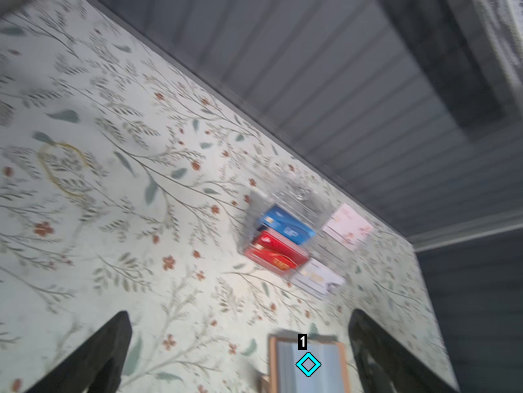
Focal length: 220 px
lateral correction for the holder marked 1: right: 0.100m
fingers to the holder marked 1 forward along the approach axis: 0.116m
